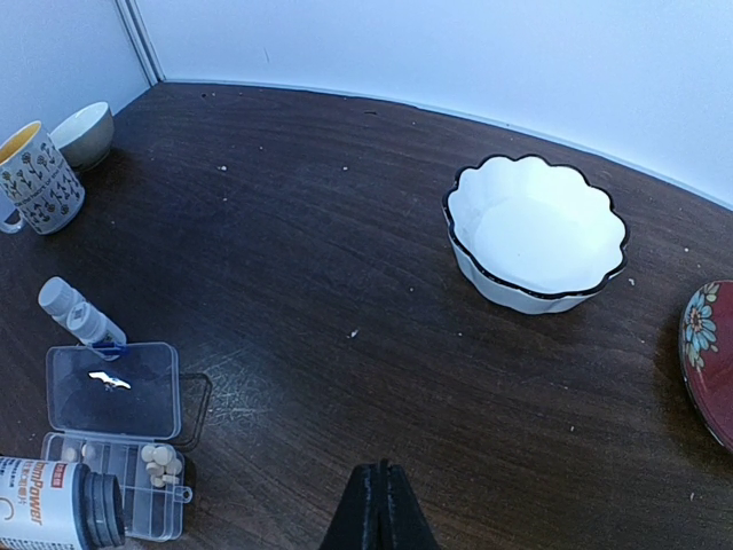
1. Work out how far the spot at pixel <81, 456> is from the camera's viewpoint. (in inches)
8.4 in
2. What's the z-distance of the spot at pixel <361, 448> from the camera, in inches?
8.6 in
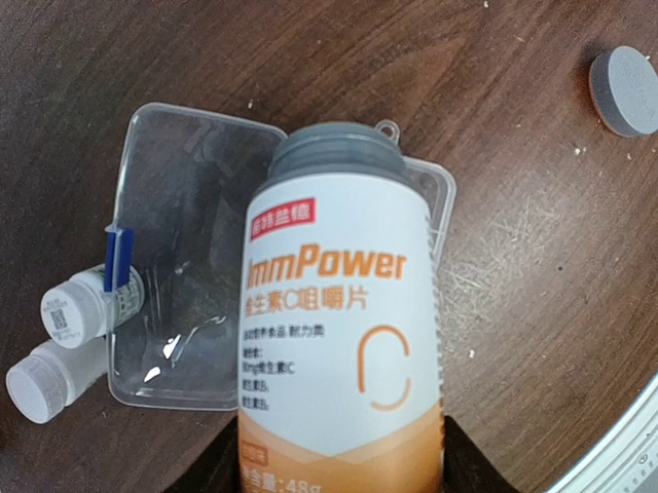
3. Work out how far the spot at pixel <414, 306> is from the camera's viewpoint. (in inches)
2.8 in
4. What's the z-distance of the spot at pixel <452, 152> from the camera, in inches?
5.8 in
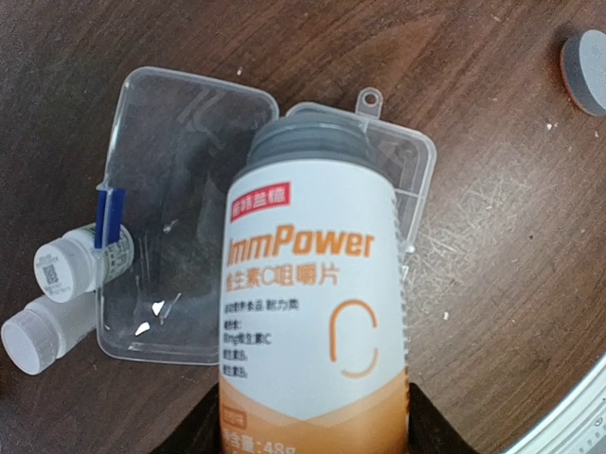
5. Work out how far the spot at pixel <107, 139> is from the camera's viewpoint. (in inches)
5.4 in
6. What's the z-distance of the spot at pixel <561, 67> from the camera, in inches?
5.0 in
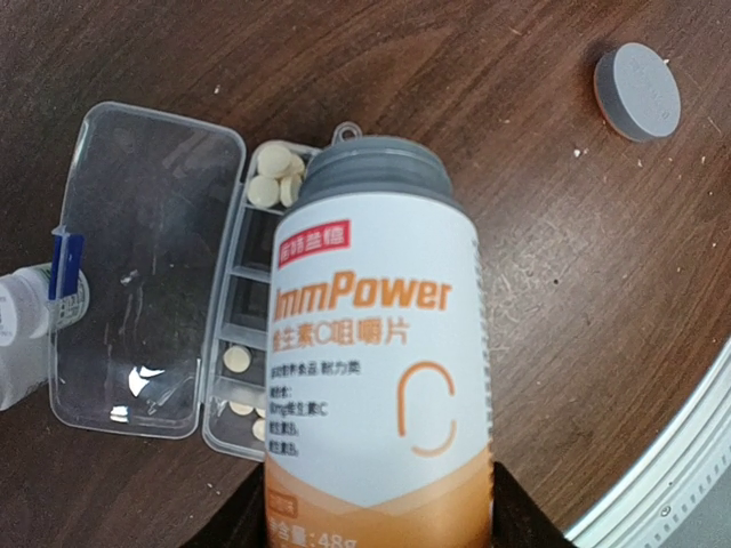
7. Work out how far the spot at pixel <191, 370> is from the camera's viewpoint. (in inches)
6.1 in
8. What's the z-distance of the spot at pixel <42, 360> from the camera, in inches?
5.3 in
